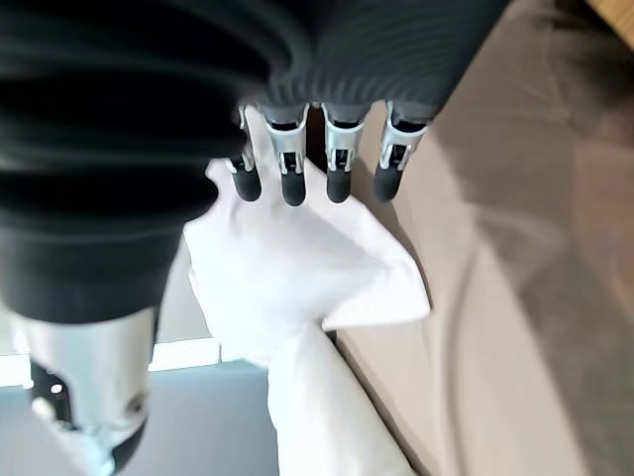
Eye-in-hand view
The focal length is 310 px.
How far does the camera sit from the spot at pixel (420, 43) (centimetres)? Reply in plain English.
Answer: Estimated at 6.4 cm.
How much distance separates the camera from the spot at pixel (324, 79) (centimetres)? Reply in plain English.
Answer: It's 7.0 cm away.
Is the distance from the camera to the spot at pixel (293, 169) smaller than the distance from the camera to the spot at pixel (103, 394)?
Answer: no
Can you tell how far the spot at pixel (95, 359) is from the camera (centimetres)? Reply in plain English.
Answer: The depth is 6.7 cm.
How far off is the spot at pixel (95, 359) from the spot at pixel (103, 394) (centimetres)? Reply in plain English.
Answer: Best guess: 1.0 cm.
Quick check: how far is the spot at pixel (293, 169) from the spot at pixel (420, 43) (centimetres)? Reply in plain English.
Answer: I get 9.9 cm.
